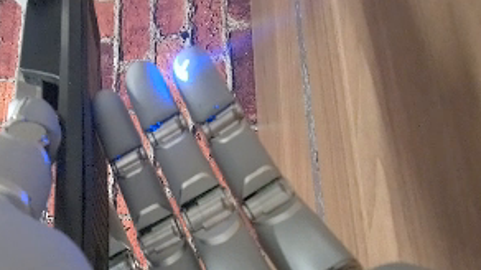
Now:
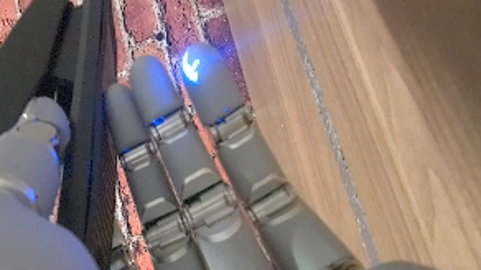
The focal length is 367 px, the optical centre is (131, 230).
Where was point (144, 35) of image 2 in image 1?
[170, 30]
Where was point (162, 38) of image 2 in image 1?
[186, 37]
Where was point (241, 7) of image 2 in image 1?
[264, 21]
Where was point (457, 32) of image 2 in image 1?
[414, 22]
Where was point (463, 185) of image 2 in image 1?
[399, 170]
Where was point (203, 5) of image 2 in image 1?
[232, 15]
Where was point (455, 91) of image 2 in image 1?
[405, 79]
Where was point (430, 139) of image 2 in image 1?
[382, 129]
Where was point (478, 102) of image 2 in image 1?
[419, 88]
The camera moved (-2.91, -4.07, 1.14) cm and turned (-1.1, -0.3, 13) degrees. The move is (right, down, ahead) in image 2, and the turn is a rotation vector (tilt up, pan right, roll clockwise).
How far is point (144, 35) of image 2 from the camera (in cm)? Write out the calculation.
Same point in image 1: (170, 30)
Lens distortion: small, but non-square pixels can throw off triangulation
Estimated depth ≈ 68.4 cm
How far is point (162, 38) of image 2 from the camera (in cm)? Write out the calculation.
Same point in image 1: (186, 37)
Lens distortion: small, but non-square pixels can throw off triangulation
Estimated depth ≈ 67.3 cm
